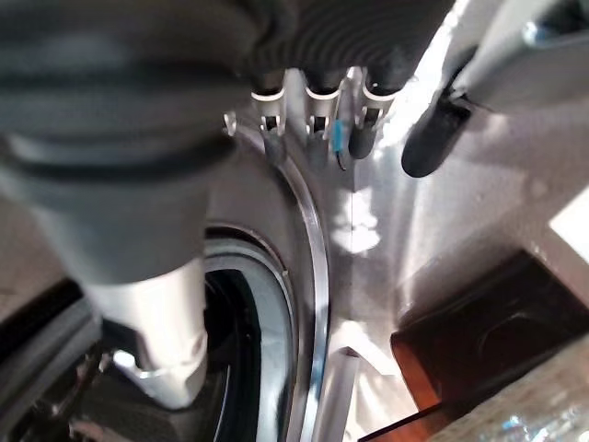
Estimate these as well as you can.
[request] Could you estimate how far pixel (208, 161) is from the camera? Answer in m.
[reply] approx. 0.060 metres
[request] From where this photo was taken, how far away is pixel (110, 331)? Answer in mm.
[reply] approx. 77 millimetres
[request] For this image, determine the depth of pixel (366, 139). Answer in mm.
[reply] approx. 156 millimetres
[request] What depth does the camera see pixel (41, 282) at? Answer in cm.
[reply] approx. 10.3 centimetres
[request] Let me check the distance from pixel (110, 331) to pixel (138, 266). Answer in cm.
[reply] approx. 2.6 centimetres
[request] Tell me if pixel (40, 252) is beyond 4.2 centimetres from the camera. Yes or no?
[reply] yes
